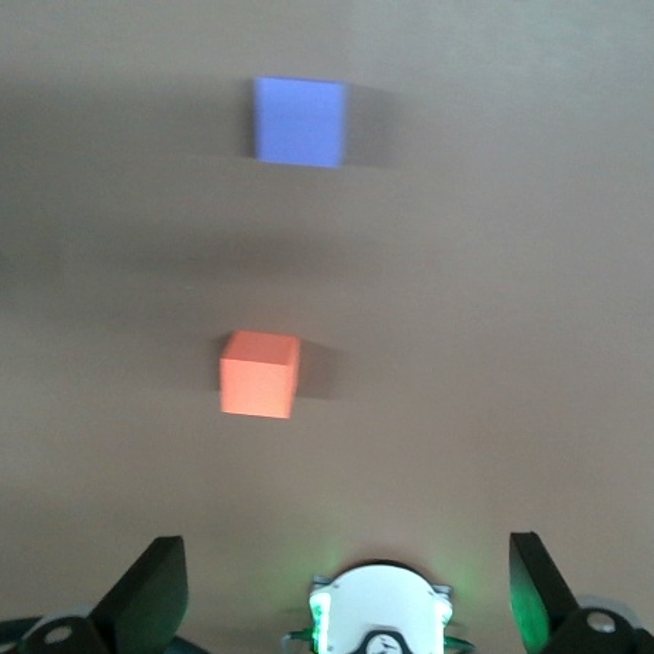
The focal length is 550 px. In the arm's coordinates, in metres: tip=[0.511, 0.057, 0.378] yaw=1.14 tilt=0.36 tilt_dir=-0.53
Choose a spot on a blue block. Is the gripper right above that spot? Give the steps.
Blue block: at (300, 114)
Where the gripper would land: (382, 220)
Error right in the picture ≈ -0.058 m
Error up in the picture ≈ 0.095 m
Picture right, in the arm's axes = (cos(yaw), sin(yaw)) = (cos(1.14), sin(1.14)) = (0.418, 0.909)
Picture up, in the arm's axes = (-sin(yaw), cos(yaw)) = (-0.909, 0.418)
Move = error right × picture right + error up × picture up = -0.058 × (0.418, 0.909) + 0.095 × (-0.909, 0.418) = (-0.111, -0.013) m
Goal = tip + move = (0.511, 0.057) + (-0.111, -0.013) = (0.400, 0.044) m
Distance to move = √((-0.111)² + (-0.013)²) = 0.112 m
Lined up (within 0.02 m)? 0.112 ≥ 0.02, so no
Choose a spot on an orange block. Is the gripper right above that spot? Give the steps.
Orange block: at (259, 363)
Where the gripper would land: (382, 220)
Error right in the picture ≈ -0.114 m
Error up in the picture ≈ -0.120 m
Picture right, in the arm's axes = (cos(yaw), sin(yaw)) = (cos(1.14), sin(1.14)) = (0.418, 0.909)
Picture up, in the arm's axes = (-sin(yaw), cos(yaw)) = (-0.909, 0.418)
Move = error right × picture right + error up × picture up = -0.114 × (0.418, 0.909) + (-0.120) × (-0.909, 0.418) = (0.061, -0.154) m
Goal = tip + move = (0.511, 0.057) + (0.061, -0.154) = (0.572, -0.097) m
Distance to move = √(0.061² + (-0.154)²) = 0.166 m
Lined up (within 0.02 m)? 0.166 ≥ 0.02, so no
